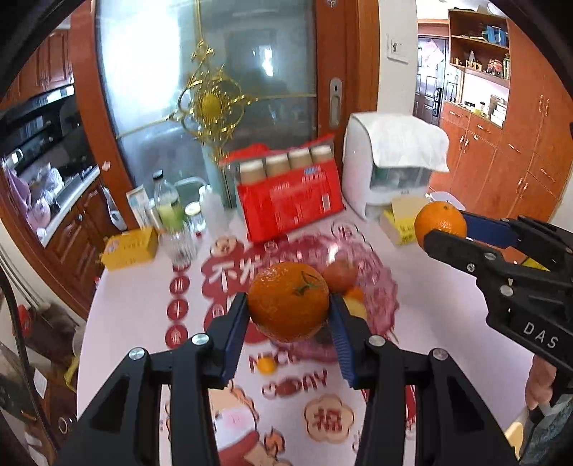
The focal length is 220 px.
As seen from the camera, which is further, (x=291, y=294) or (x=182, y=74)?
(x=182, y=74)

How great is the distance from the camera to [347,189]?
62.4 cm

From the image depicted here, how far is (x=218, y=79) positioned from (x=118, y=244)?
54.6 cm

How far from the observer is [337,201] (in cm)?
60.3

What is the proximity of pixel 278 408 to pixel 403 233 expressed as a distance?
481 millimetres

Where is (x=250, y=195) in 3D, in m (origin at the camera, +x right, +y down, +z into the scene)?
(-0.080, -0.108, 0.491)

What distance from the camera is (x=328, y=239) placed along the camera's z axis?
473mm

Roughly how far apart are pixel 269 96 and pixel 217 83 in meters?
0.15

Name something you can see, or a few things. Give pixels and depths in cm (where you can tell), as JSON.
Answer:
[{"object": "white appliance", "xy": [390, 179], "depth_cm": 51.5}, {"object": "yellow box", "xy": [131, 247], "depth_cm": 51.1}, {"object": "pink glass fruit dish", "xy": [379, 286]}, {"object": "small orange", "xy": [266, 365], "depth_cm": 32.3}, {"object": "glass door", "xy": [214, 89]}]

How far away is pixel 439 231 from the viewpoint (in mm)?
111

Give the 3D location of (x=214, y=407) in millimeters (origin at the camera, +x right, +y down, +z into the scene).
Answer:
(-121, 283, 287)

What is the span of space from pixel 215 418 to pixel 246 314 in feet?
1.07

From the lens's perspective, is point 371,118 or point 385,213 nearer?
point 371,118

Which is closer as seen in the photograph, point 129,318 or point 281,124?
point 129,318

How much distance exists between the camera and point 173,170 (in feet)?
1.91

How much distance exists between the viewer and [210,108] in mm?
483

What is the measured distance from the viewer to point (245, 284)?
476 millimetres

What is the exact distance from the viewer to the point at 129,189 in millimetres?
548
